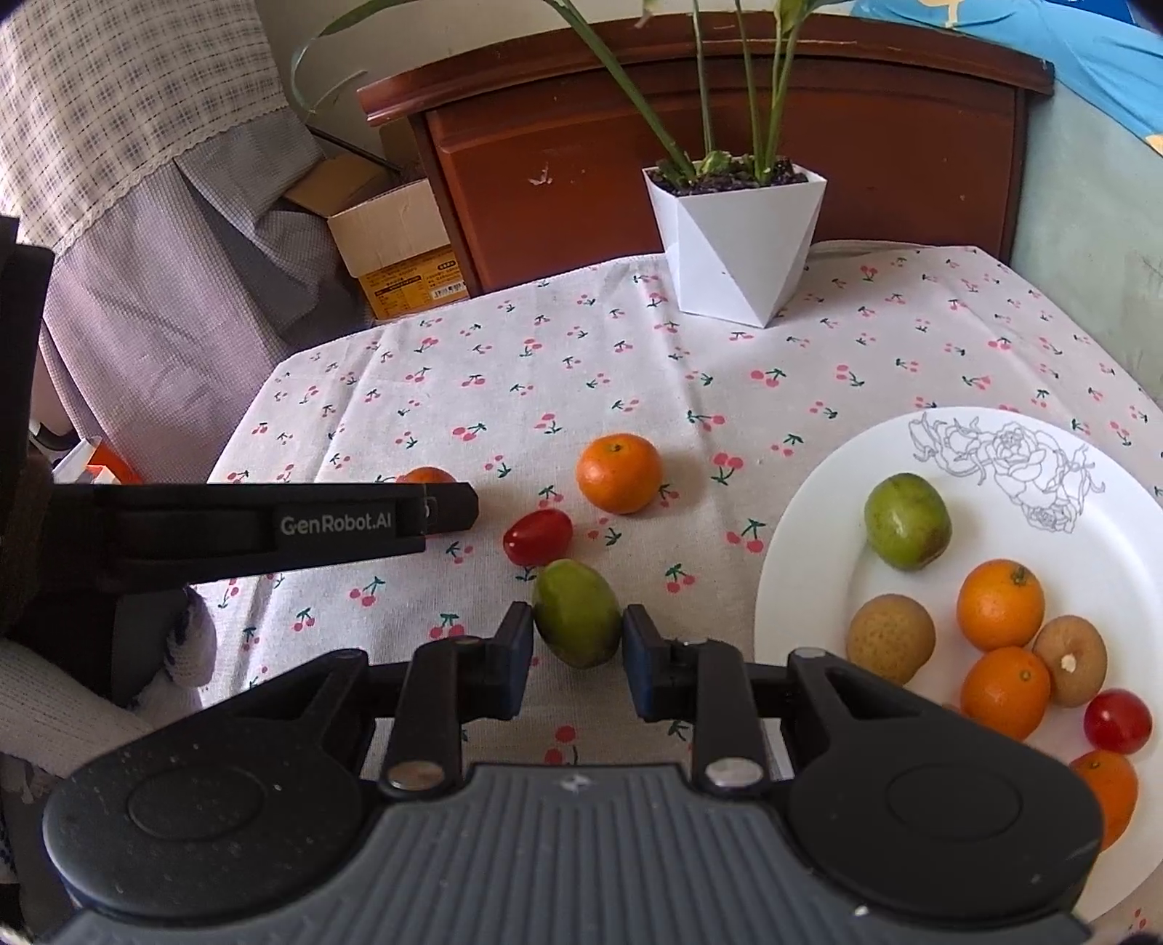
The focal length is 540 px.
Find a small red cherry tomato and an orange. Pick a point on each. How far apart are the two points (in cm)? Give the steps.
Small red cherry tomato: pixel (538, 539), depth ~ 19.9 cm
Orange: pixel (619, 467), depth ~ 20.3 cm
Gap across the image ~ 4.0 cm
Depth gap = 20.3 - 19.9 = 0.4 cm
Straight-line distance = sqrt(gap across the image**2 + depth gap**2) = sqrt(4.0**2 + 0.4**2) = 4.0 cm
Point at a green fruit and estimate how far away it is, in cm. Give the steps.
Position in the image: (575, 605)
Edges: (551, 563), (601, 663)
Apparent size = sqrt((601 - 551)**2 + (663 - 563)**2) = 112 px
Real size ~ 3.1 cm
Depth = focal length * real size / apparent size = 540 * 3.1 / 112 = 14.9 cm
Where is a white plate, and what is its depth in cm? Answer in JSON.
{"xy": [1027, 493], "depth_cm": 16.5}
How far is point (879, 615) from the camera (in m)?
0.134
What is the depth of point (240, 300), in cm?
40.7
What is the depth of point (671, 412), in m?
0.248
